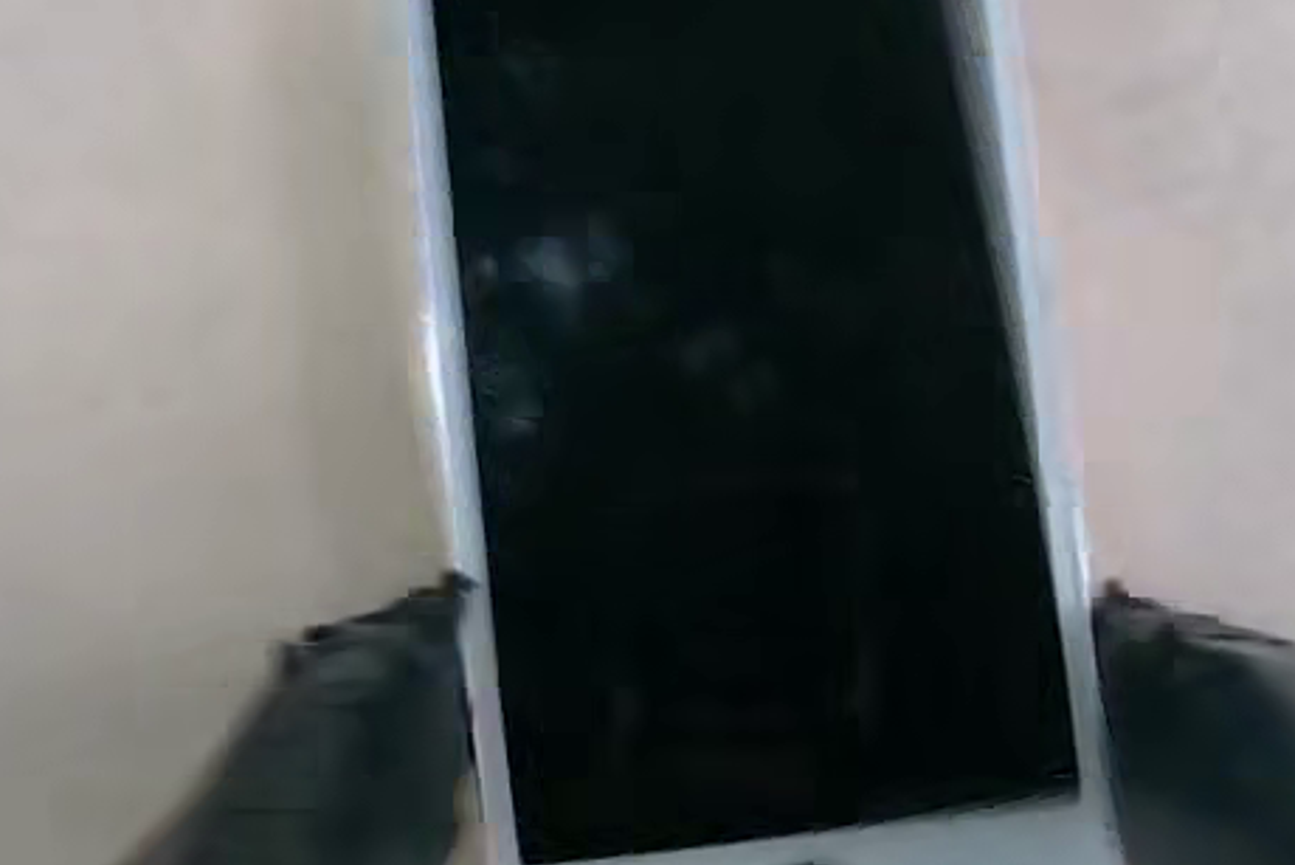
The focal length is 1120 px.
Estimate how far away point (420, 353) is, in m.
0.10
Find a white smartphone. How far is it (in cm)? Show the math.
Location: (913, 776)
Endpoints: (446, 476), (1050, 405)
Size in the image = sqrt((1050 - 446)**2 + (476 - 405)**2) = 608 px
Physical size ~ 5.2 cm
Depth = focal length * physical size / size in the image = 1120 * 5.2 / 608 = 9.6 cm
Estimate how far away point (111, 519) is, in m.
0.10
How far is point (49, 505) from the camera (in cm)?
10.4
